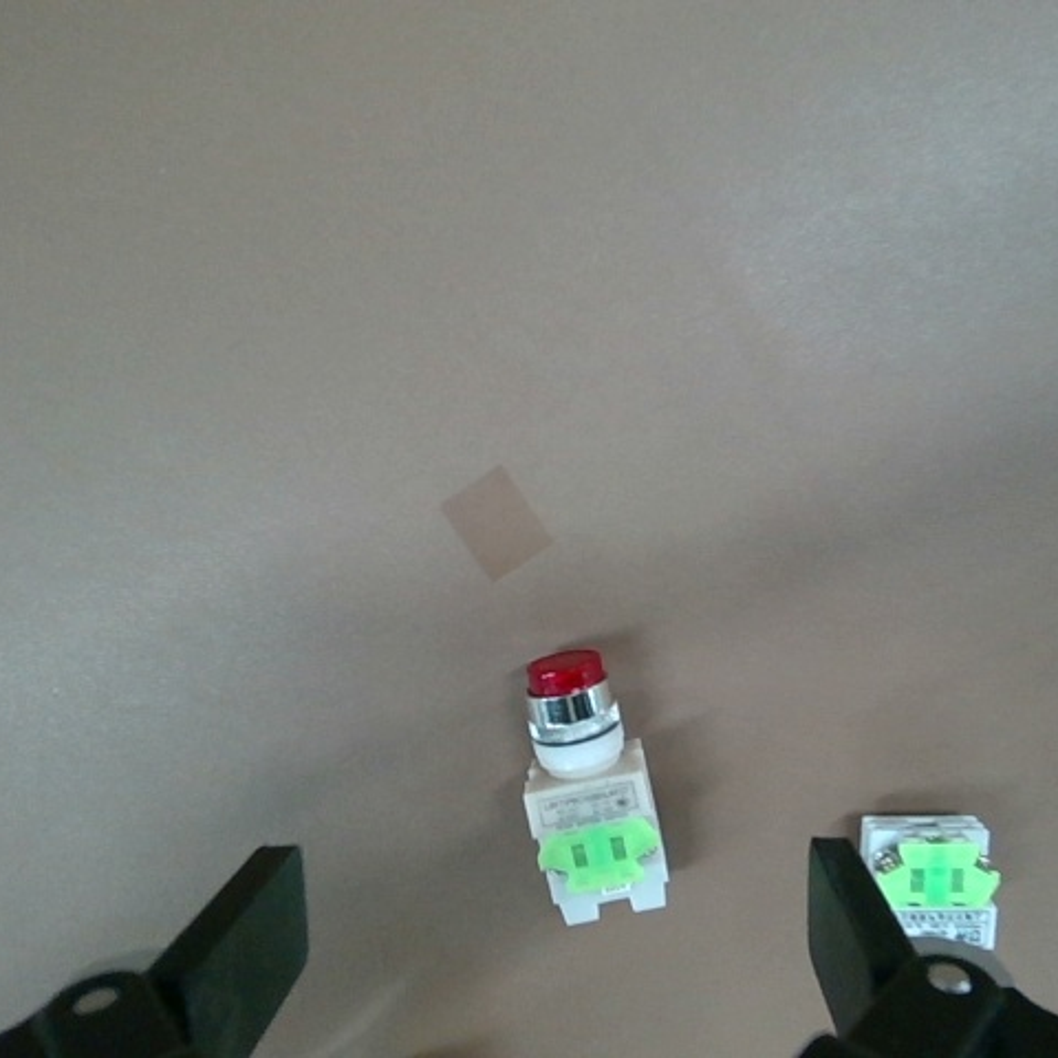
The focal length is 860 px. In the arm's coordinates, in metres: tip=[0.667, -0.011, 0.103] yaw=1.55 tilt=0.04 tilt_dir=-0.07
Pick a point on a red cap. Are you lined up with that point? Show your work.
Red cap: at (560, 673)
Spot straight below the gripper: (580, 714)
Gap right in the picture ≈ -0.006 m
Gap up in the picture ≈ 0.012 m
Picture right, in the arm's axes = (cos(yaw), sin(yaw)) = (cos(1.55), sin(1.55)) = (0.021, 1.000)
Picture up, in the arm's axes = (-sin(yaw), cos(yaw)) = (-1.000, 0.021)
Move = gap right × picture right + gap up × picture up = -0.006 × (0.021, 1.000) + 0.012 × (-1.000, 0.021) = (-0.012, -0.006) m
New position = tip + move = (0.667, -0.011) + (-0.012, -0.006) = (0.655, -0.017) m
Distance to move = √((-0.012)² + (-0.006)²) = 0.013 m
Lined up (within 0.02 m)? 0.013 < 0.02, so yes
